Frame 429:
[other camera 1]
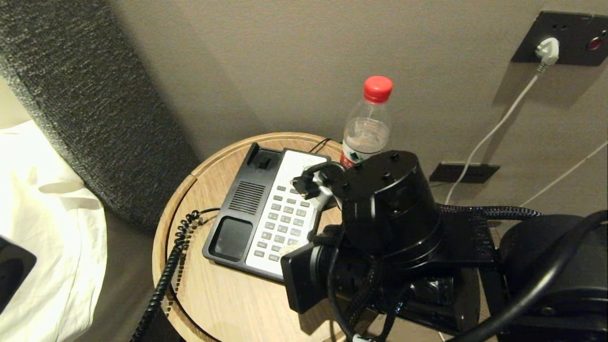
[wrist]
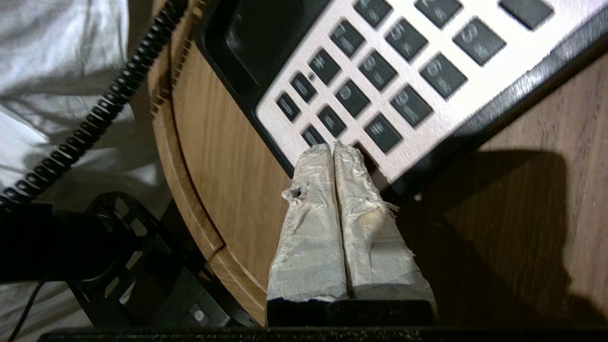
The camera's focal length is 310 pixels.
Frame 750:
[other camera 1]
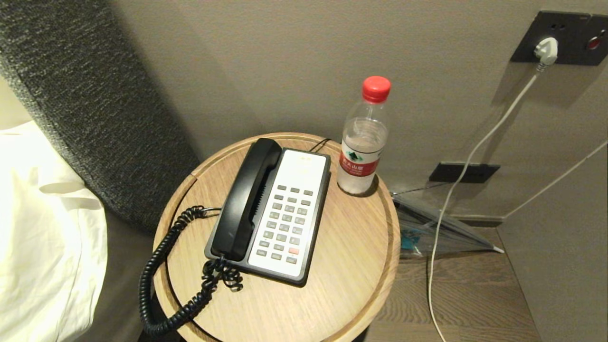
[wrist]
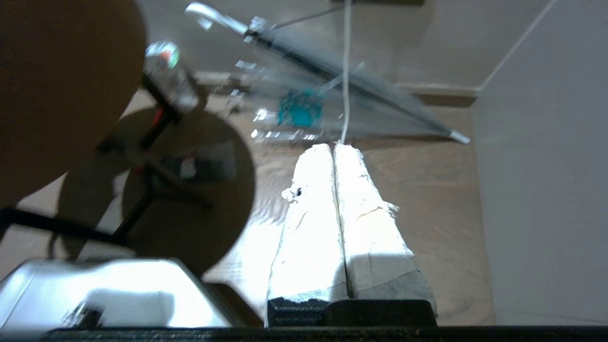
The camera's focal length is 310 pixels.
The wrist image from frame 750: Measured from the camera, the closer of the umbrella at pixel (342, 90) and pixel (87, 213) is the umbrella at pixel (342, 90).
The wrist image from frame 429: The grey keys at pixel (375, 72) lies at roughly 12 centimeters from the camera.
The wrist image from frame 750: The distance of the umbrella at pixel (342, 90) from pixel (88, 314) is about 58 centimeters.
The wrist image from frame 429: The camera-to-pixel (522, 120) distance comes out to 13 centimeters.
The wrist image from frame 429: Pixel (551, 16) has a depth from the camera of 9 centimeters.
